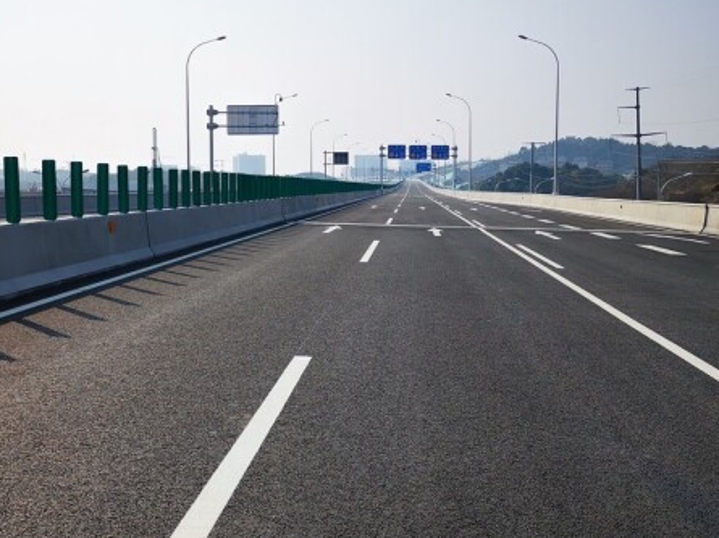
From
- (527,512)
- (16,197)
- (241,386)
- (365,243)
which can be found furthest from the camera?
(365,243)

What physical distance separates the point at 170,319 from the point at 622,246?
1305cm

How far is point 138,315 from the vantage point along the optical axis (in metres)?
8.76

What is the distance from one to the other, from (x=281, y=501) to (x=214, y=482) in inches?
16.1

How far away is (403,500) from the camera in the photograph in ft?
12.3

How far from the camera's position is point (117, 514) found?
356 cm

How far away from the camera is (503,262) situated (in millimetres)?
14557

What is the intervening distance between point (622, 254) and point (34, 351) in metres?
12.7

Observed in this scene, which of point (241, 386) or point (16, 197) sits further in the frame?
point (16, 197)

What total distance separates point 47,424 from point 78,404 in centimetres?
44

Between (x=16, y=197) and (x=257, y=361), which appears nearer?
(x=257, y=361)

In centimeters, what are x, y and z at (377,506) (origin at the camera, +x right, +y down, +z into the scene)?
(8, 107, 367)

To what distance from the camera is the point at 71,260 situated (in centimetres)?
1196

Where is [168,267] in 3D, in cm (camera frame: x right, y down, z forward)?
(-321, -3, 1366)

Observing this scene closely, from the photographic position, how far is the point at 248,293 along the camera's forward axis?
34.3 feet

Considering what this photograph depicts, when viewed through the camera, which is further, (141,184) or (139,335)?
(141,184)

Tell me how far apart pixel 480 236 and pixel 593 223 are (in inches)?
380

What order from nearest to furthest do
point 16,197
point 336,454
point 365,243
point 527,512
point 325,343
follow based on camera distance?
1. point 527,512
2. point 336,454
3. point 325,343
4. point 16,197
5. point 365,243

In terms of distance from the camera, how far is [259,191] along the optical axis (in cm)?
3091

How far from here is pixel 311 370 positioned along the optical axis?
20.4 ft

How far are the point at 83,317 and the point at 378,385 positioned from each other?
166 inches

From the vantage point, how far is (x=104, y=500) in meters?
3.73

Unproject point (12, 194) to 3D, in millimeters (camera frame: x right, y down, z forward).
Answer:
(-4856, -1040, 11298)
